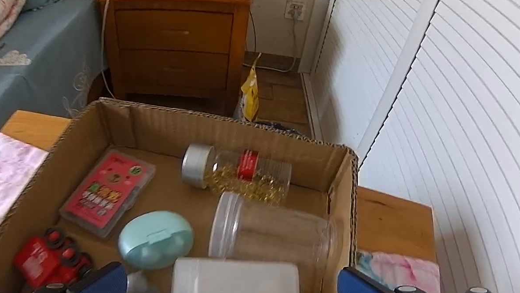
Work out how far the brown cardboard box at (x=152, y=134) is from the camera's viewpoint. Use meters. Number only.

0.318

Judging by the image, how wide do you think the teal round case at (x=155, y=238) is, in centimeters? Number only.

6.0

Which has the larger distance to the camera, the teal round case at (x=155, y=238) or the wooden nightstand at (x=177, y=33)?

wooden nightstand

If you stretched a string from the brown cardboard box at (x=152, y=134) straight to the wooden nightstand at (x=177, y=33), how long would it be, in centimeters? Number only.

78.0

